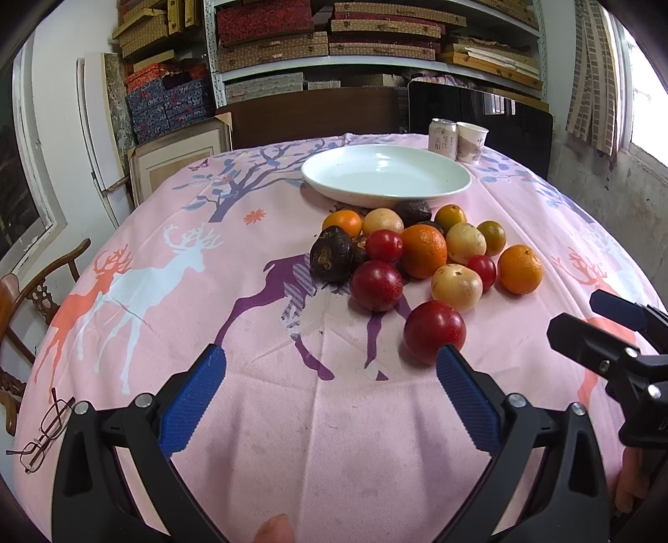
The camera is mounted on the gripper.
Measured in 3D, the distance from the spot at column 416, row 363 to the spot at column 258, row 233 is 224 millimeters.
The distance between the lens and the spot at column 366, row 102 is 1030 millimeters.
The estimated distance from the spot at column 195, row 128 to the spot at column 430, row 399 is 1400 millimeters.
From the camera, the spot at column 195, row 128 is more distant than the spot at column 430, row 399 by 866 millimeters.
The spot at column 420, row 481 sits 99 millimeters from the camera.
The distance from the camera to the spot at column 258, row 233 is 294 millimeters.
